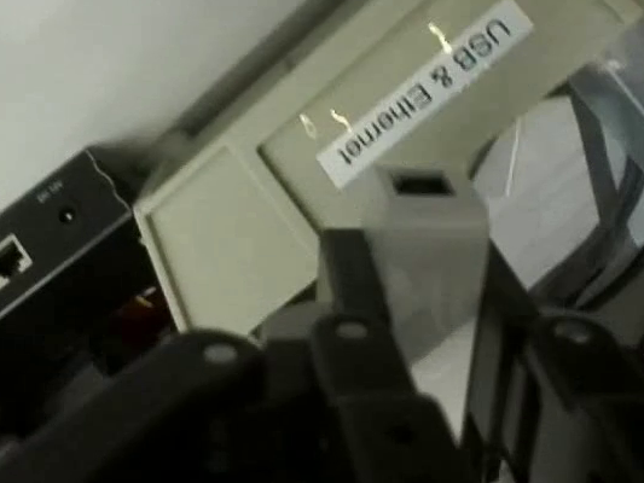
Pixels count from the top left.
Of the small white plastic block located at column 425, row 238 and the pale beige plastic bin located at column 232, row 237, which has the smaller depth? small white plastic block
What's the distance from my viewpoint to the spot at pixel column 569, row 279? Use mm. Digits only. 396
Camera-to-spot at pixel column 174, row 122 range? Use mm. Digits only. 315
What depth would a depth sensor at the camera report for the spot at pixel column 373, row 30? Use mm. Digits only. 251
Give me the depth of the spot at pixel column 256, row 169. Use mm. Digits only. 256
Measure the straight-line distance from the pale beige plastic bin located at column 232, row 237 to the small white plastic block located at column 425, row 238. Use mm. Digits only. 116
